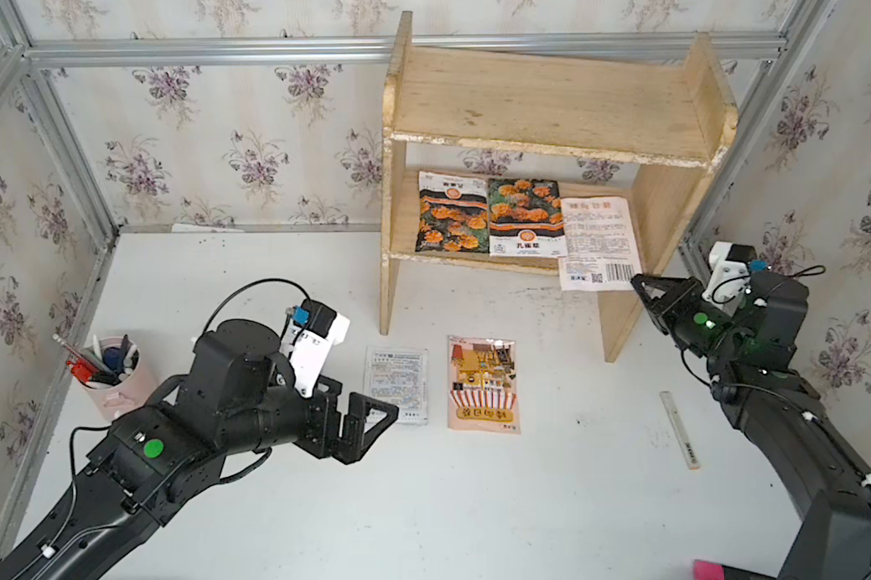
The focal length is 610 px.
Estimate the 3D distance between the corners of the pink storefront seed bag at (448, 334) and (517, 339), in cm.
11.9
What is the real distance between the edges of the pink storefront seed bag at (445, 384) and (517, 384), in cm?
11.8
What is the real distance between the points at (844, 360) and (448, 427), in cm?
59.3
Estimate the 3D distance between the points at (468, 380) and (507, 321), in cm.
15.2
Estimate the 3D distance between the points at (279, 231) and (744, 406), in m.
0.878
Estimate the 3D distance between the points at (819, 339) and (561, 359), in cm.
38.1
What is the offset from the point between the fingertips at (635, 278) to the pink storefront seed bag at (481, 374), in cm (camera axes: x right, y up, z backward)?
-18.8, -15.6, -15.7
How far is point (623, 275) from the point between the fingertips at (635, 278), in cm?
1.7
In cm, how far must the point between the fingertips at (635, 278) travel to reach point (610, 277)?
3.2
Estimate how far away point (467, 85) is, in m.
0.807
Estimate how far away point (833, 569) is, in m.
0.430
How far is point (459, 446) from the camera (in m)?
0.968
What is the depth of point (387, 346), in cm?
104.7
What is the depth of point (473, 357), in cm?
103.1
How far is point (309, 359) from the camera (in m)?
0.607
